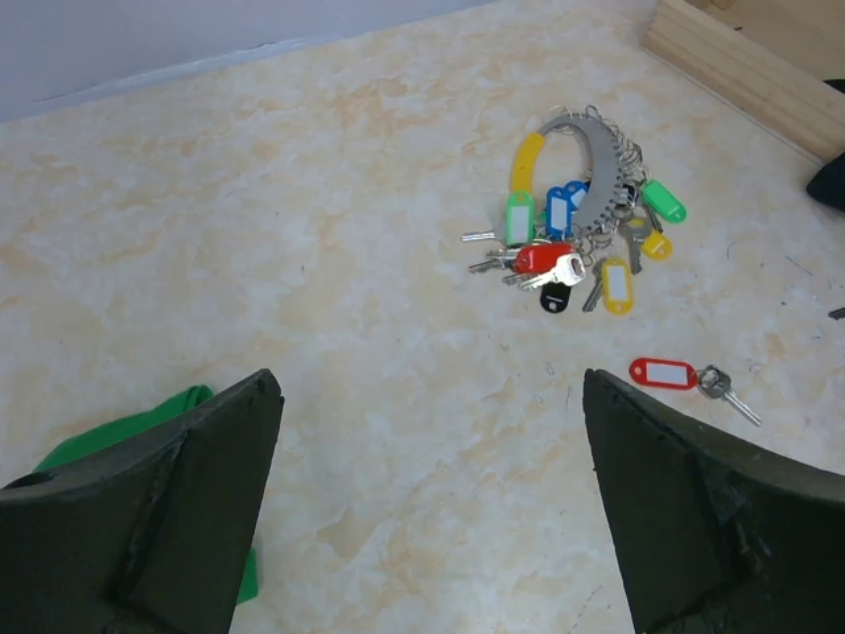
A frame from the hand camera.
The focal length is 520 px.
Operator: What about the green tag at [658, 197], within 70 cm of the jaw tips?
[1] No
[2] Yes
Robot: [2]
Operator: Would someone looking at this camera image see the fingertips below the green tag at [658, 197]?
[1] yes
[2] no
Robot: [1]
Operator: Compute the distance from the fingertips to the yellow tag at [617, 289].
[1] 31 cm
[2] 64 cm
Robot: [1]
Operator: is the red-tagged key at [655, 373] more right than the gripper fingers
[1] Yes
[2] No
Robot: [1]
